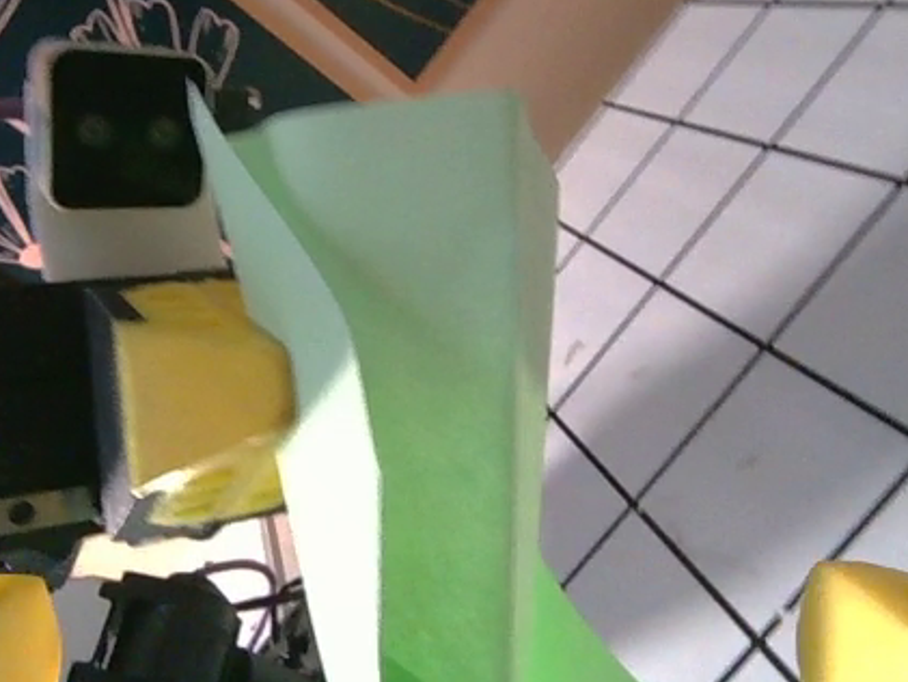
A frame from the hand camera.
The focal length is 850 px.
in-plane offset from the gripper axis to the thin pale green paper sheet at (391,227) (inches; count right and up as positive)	(-0.2, 0.8)
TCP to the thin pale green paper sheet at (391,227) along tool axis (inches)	2.5
